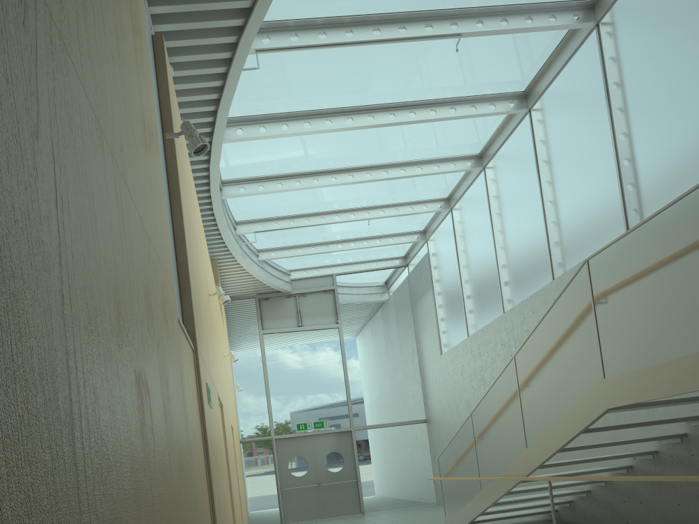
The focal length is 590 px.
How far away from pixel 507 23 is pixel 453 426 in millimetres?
7739

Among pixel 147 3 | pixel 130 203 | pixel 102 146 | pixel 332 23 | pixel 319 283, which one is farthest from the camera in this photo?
pixel 319 283

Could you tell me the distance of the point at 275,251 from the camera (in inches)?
537

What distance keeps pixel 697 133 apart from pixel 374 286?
9.90 m

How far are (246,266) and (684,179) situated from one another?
8.34 metres

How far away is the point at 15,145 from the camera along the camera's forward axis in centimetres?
87

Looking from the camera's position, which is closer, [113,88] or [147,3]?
[113,88]

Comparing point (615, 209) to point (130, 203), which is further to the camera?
point (615, 209)

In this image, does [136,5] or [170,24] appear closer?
[136,5]

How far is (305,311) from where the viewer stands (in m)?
15.1

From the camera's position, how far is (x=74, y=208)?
1.14 m

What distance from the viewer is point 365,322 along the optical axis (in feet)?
49.9

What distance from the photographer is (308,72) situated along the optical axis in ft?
26.4

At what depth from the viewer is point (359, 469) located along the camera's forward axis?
546 inches

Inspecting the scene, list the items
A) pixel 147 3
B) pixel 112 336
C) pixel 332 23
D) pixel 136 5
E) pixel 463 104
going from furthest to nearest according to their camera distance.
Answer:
pixel 463 104, pixel 332 23, pixel 147 3, pixel 136 5, pixel 112 336

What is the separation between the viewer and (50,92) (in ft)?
3.66

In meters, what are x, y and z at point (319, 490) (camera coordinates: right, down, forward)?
(-0.74, 5.43, 13.57)

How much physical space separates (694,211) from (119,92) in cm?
349

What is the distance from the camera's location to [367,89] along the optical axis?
28.3 feet

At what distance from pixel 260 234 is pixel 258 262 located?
37.5 inches

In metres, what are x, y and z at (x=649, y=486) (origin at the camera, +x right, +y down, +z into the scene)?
(3.45, 2.49, 6.37)

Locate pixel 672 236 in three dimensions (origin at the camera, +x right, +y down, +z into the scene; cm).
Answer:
(214, -15, 415)

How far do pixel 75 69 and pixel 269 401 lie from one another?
13319 mm
